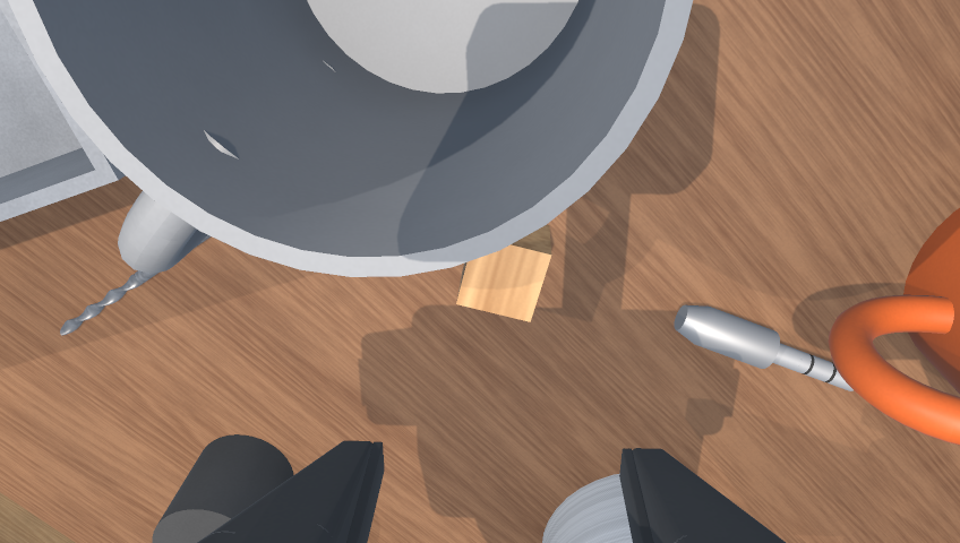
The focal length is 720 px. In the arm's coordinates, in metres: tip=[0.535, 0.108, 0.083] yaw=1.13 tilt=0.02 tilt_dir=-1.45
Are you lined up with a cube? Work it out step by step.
Cube: at (507, 277)
Where the gripper would land: (509, 288)
Offset right in the picture ≈ 0.000 m
Offset up in the picture ≈ 0.003 m
Picture right, in the arm's axes = (cos(yaw), sin(yaw)) = (cos(1.13), sin(1.13)) = (0.427, 0.904)
Picture up, in the arm's axes = (-sin(yaw), cos(yaw)) = (-0.904, 0.427)
Move = offset right × picture right + offset up × picture up = 0.000 × (0.427, 0.904) + 0.003 × (-0.904, 0.427) = (-0.003, 0.001) m
New position = tip + move = (0.535, 0.108) + (-0.003, 0.001) = (0.532, 0.109) m
Length of the move = √((-0.003)² + 0.001²) = 0.003 m
Lined up (within 0.02 m)? 0.003 < 0.02, so yes
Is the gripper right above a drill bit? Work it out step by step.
Drill bit: at (109, 300)
Where the gripper would land: (509, 288)
Offset right in the picture ≈ -0.125 m
Offset up in the picture ≈ -0.017 m
Picture right, in the arm's axes = (cos(yaw), sin(yaw)) = (cos(1.13), sin(1.13)) = (0.427, 0.904)
Picture up, in the arm's axes = (-sin(yaw), cos(yaw)) = (-0.904, 0.427)
Move = offset right × picture right + offset up × picture up = -0.125 × (0.427, 0.904) + (-0.017) × (-0.904, 0.427) = (-0.038, -0.120) m
New position = tip + move = (0.535, 0.108) + (-0.038, -0.120) = (0.497, -0.012) m
Length of the move = √((-0.038)² + (-0.120)²) = 0.126 m
Lined up (within 0.02 m)? 0.126 ≥ 0.02, so no
